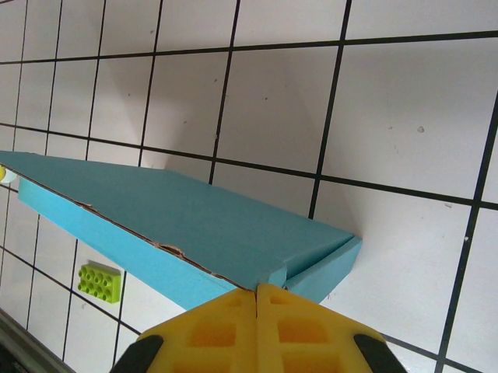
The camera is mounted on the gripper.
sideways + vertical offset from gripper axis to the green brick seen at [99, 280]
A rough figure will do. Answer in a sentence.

To center the green brick seen at [99, 280] on the tool axis, the gripper moves 17cm left and 18cm down.

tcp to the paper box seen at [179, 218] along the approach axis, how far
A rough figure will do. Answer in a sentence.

Looking down the gripper's axis, the fingertips are behind the paper box seen at [179, 218] by 5cm.

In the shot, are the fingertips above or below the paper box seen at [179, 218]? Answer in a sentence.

The fingertips appear below the paper box seen at [179, 218] in the shot.

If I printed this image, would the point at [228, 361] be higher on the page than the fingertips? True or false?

False.

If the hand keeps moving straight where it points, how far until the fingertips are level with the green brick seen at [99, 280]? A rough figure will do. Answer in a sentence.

To be level with the green brick seen at [99, 280], the gripper must still advance 20cm.

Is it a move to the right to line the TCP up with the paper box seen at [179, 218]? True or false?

False.

